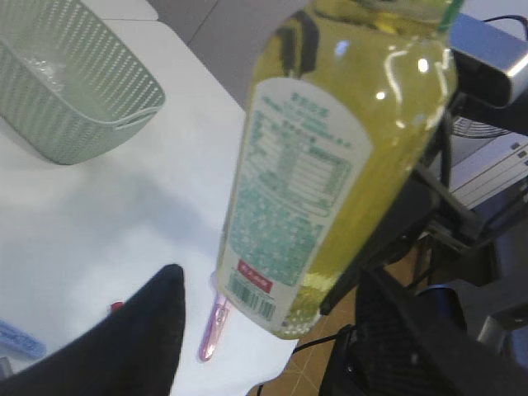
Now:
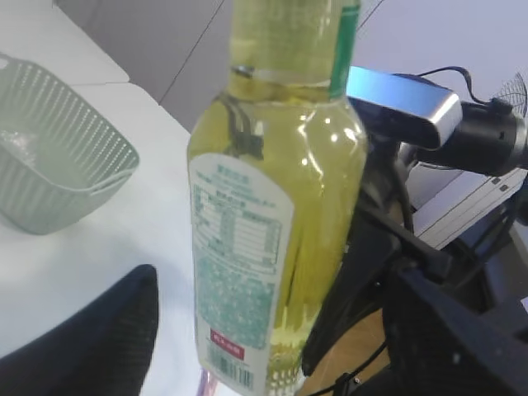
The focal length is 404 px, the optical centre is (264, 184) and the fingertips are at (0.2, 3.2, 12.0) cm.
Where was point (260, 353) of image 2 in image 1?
[288, 289]
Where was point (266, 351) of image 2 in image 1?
[295, 288]
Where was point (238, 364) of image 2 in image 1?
[261, 295]
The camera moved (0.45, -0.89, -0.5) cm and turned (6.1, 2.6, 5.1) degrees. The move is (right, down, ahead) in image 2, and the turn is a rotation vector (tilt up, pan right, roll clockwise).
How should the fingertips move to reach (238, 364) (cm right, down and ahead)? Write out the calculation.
In image 1: (261, 295)
Lens distortion: small, but the point shifts too little to triangulate reliably
Depth ~ 19.1 cm
Right of the camera = (x - centre x) * depth / focal length = (238 - 264) * 19.1 / 404 = -1.2 cm
Down from the camera = (y - centre y) * depth / focal length = (364 - 184) * 19.1 / 404 = 8.5 cm
Offset = (right, down, depth) - fingertips = (-1.2, 8.5, 19.1) - (0.2, 3.2, 12.0) = (-1.4, 5.3, 7.1) cm
Between the fingers? no
